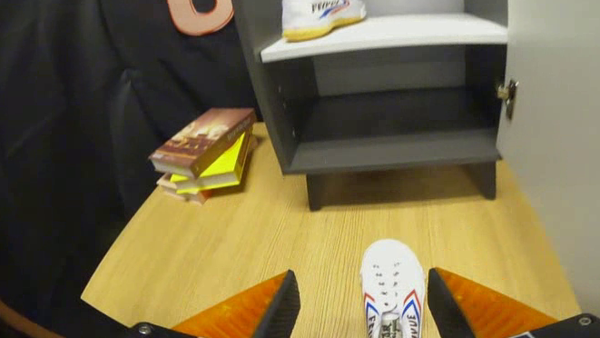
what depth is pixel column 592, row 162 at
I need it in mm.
Close to 152 millimetres.
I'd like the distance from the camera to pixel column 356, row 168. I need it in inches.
About 16.4 inches from the camera.
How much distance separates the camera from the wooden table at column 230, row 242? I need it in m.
About 0.511 metres from the camera.
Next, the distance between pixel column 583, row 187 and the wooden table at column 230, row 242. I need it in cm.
About 51.7 centimetres.
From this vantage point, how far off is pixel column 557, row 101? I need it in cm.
Depth: 19.1 centimetres.
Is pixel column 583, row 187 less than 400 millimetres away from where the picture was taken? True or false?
True
